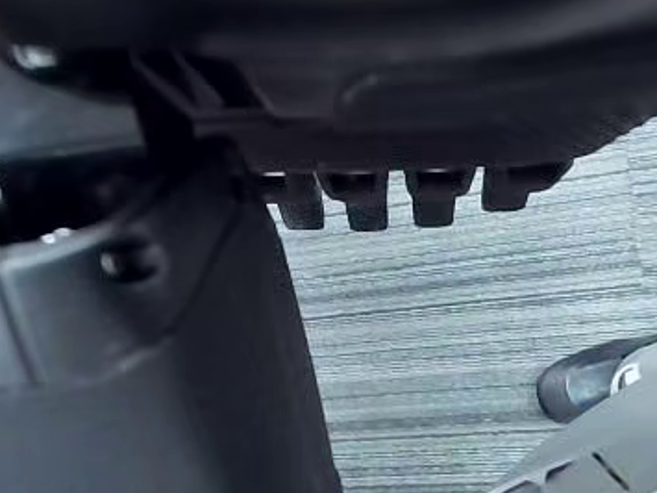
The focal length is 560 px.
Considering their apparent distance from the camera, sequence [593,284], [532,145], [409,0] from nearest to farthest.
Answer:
[409,0], [532,145], [593,284]

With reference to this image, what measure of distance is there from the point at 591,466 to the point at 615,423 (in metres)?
0.022

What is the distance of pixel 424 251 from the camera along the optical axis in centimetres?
59.3

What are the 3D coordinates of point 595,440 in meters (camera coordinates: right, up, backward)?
(0.058, -0.042, -0.114)

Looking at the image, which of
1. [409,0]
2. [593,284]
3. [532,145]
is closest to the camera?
[409,0]

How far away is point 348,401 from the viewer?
59.2cm

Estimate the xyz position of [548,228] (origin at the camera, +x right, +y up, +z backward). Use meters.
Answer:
(0.223, 0.018, -0.555)

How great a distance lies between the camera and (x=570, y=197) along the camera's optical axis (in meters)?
0.553

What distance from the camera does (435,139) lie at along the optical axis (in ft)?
0.222

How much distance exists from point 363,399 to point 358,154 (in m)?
0.544

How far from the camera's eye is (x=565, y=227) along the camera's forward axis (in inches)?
21.65

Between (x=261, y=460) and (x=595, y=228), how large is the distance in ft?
1.802

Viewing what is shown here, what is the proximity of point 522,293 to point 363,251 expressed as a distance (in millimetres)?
175

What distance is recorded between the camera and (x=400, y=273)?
597 millimetres

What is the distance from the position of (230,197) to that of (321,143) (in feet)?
0.043

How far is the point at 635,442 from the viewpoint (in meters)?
0.095

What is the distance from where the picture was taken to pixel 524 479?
0.114 m

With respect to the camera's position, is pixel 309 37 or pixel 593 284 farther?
pixel 593 284

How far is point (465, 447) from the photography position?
1.788 feet

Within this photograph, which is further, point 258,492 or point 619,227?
point 619,227

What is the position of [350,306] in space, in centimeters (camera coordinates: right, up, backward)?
(2.5, -6.6, -60.8)

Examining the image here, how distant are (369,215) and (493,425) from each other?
47.9cm
